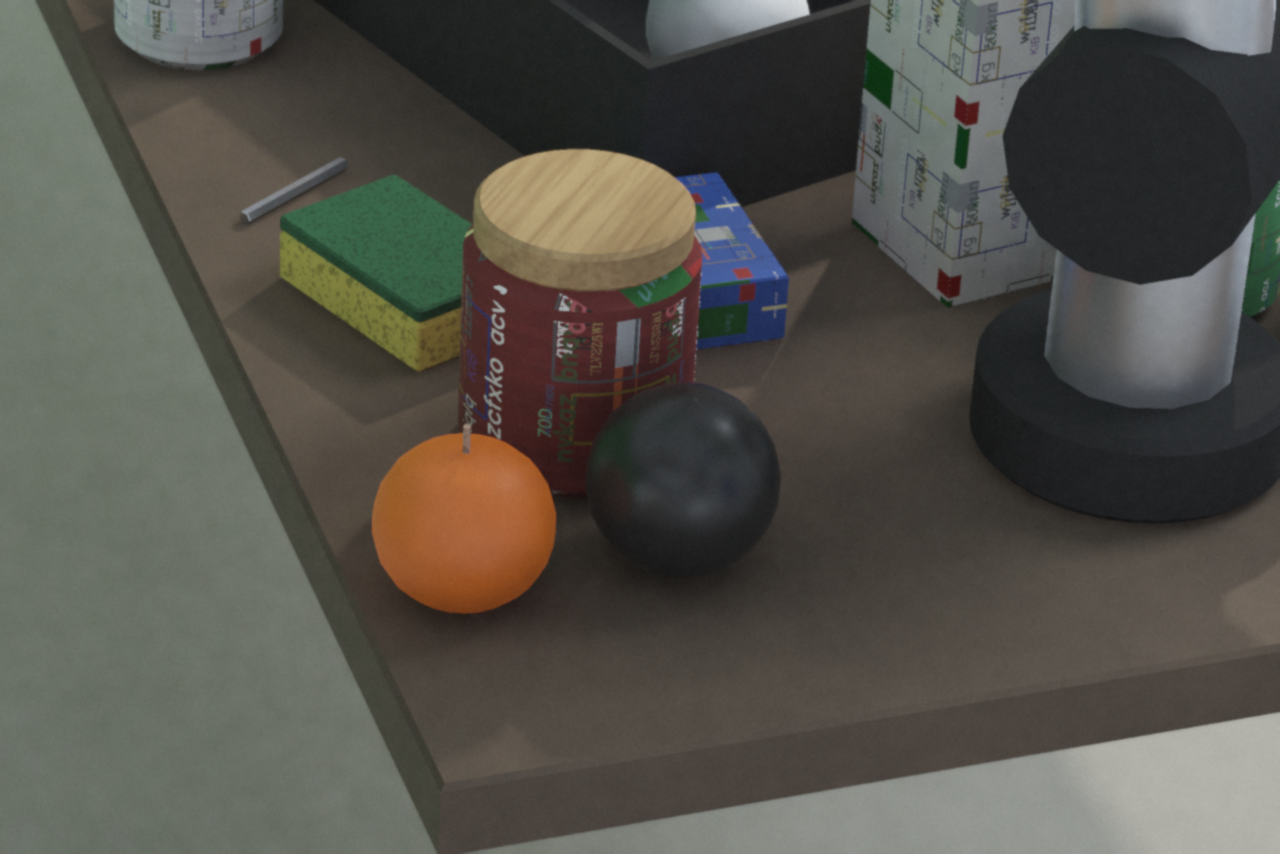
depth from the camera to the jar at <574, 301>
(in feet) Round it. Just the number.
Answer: 5
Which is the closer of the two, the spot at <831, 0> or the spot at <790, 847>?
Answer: spot at <831, 0>
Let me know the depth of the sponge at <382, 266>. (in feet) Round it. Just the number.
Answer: 5
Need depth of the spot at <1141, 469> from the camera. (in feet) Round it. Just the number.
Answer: 5
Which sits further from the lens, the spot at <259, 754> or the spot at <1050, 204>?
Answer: spot at <259, 754>
